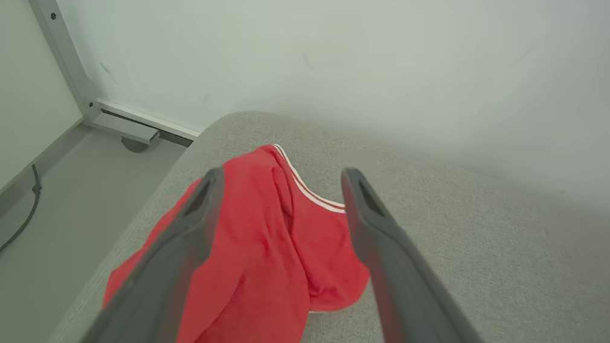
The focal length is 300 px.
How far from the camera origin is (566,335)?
273mm

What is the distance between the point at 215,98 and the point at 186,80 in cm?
6.7

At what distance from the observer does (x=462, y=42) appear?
1.327 ft

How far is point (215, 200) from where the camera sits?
0.094 m

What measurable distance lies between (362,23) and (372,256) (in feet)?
1.353

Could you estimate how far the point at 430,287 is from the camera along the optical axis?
67 mm

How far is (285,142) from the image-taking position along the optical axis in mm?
371

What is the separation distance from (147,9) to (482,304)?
614 mm

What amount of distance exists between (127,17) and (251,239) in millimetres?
517

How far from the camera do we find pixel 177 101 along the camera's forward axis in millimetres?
619

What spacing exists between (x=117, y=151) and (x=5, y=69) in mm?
298

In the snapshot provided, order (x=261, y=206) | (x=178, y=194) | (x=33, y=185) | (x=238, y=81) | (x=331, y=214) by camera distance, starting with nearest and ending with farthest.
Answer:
(x=261, y=206) < (x=331, y=214) < (x=178, y=194) < (x=238, y=81) < (x=33, y=185)

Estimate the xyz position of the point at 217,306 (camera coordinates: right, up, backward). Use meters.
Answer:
(-0.053, -0.082, -0.182)

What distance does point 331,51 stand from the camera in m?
0.456

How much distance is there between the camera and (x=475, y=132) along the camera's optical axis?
50.6 centimetres

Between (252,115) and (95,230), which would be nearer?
(252,115)

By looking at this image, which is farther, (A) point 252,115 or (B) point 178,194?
(A) point 252,115

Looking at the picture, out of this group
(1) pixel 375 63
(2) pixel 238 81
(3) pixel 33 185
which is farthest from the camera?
(3) pixel 33 185

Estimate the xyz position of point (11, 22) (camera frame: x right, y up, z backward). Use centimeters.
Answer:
(-49.1, 24.7, -41.7)

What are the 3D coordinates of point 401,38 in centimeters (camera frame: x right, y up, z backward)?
(13.8, 19.0, -41.8)

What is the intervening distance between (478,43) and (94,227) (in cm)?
75.6

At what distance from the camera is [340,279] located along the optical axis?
0.238 m

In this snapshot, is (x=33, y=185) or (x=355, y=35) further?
(x=33, y=185)
